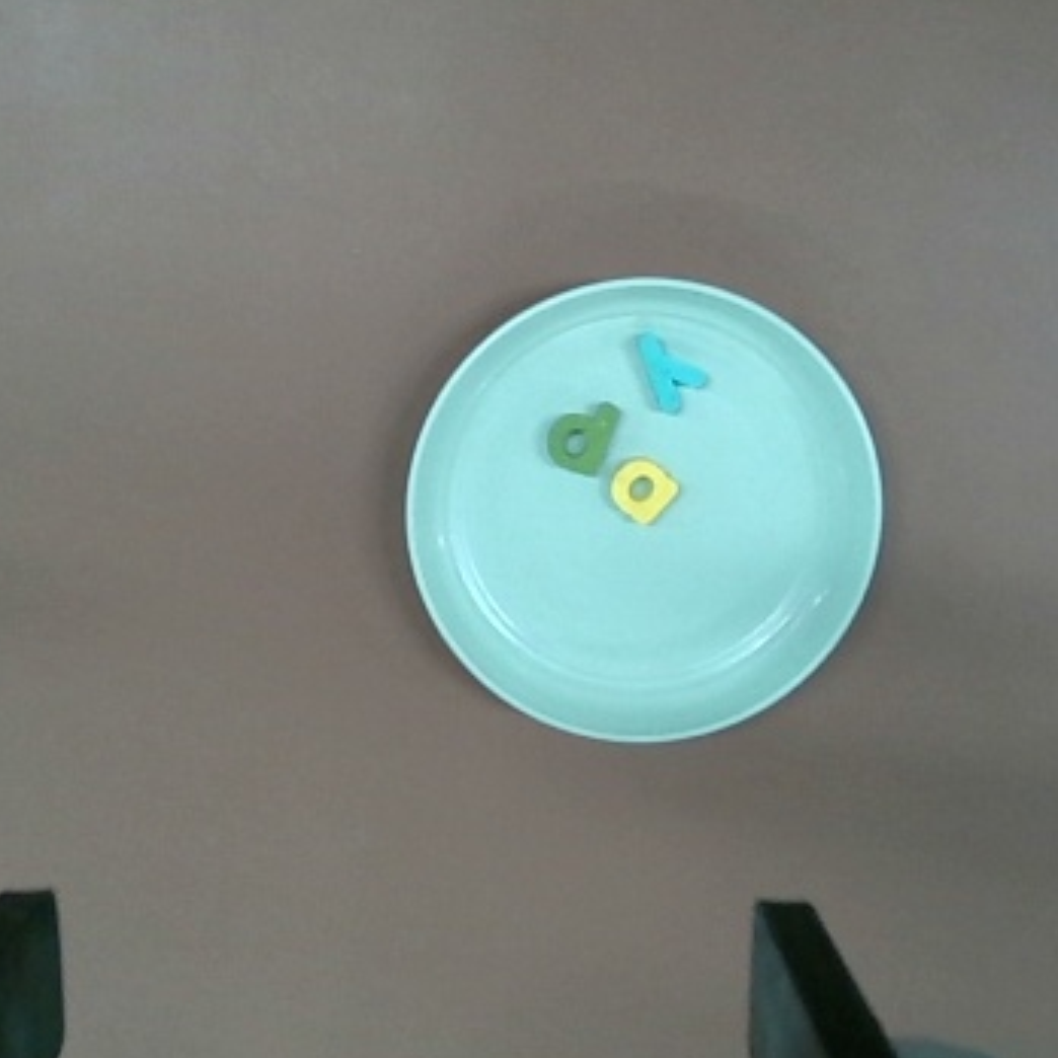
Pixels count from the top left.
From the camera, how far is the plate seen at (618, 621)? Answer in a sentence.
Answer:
From the viewpoint of this photo, the plate seen at (618, 621) is 52.6 cm away.
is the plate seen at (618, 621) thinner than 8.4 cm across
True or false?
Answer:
false
